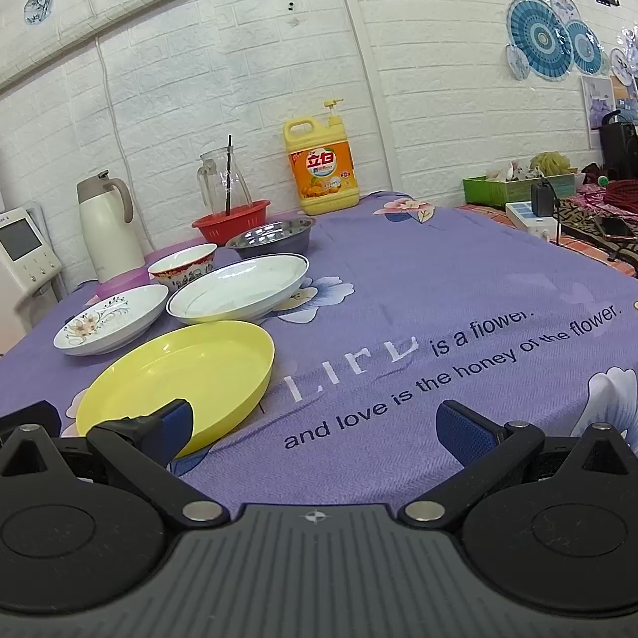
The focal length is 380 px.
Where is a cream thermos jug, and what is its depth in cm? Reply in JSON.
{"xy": [106, 205], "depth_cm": 74.9}
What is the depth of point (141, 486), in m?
0.06
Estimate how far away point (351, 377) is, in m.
0.26
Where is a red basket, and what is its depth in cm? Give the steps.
Location: (219, 228)
Edge pixels: (202, 234), (265, 215)
Size in pixels = sqrt((265 - 202)^2 + (234 - 215)^2) = 66 px
Physical size ≈ 14.3 cm
Depth = focal length * physical size / size in pixels = 380 * 14.3 / 66 = 82.3 cm
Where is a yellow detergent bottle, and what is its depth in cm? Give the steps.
Location: (321, 161)
Edge pixels: (290, 163), (350, 152)
Size in pixels = sqrt((350 - 290)^2 + (163 - 152)^2) = 61 px
Physical size ≈ 13.8 cm
Depth = focal length * physical size / size in pixels = 380 * 13.8 / 61 = 86.0 cm
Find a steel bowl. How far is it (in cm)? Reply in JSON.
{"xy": [287, 243], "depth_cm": 52.6}
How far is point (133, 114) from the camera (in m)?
0.79
